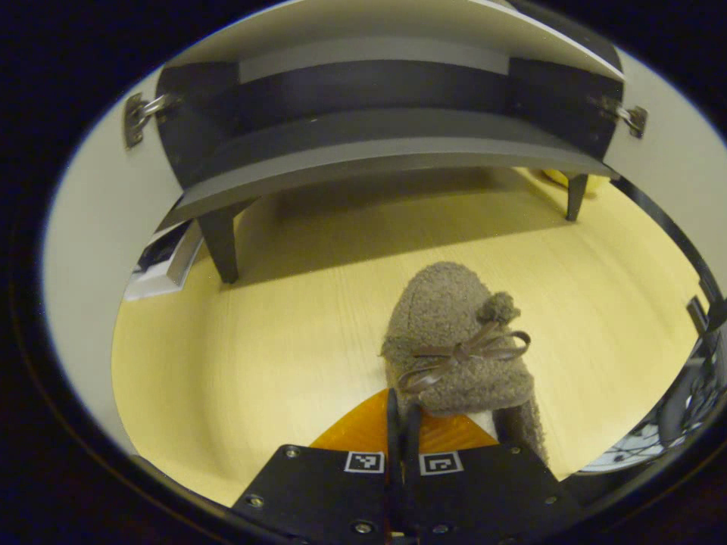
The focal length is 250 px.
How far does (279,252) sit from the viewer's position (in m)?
0.266

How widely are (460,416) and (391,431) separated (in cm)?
3.4

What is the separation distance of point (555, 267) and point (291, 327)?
0.283 m

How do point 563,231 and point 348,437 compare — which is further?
point 563,231

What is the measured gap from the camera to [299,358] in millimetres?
188

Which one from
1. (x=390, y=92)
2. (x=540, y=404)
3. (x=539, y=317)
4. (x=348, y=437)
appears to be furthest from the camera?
(x=390, y=92)

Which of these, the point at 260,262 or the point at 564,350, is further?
the point at 260,262

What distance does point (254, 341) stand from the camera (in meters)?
0.201

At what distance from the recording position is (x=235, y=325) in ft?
0.699

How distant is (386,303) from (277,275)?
0.394ft

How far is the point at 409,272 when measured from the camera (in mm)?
225

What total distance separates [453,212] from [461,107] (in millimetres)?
225

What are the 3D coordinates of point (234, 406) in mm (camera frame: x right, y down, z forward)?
(-119, 131, 159)

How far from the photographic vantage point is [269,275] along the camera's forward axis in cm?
24.7

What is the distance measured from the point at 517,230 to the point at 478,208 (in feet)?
0.202

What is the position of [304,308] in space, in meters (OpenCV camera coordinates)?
(-0.056, 0.037, 0.218)

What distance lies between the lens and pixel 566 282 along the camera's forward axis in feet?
0.629

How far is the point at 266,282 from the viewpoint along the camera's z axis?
24.1cm

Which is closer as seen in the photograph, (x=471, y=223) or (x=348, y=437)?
(x=348, y=437)

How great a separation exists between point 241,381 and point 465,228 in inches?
11.59

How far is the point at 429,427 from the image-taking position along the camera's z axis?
8.2 centimetres

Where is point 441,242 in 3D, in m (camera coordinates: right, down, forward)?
(0.083, -0.037, 0.247)

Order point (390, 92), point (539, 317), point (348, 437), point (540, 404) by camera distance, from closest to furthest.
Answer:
point (348, 437), point (540, 404), point (539, 317), point (390, 92)
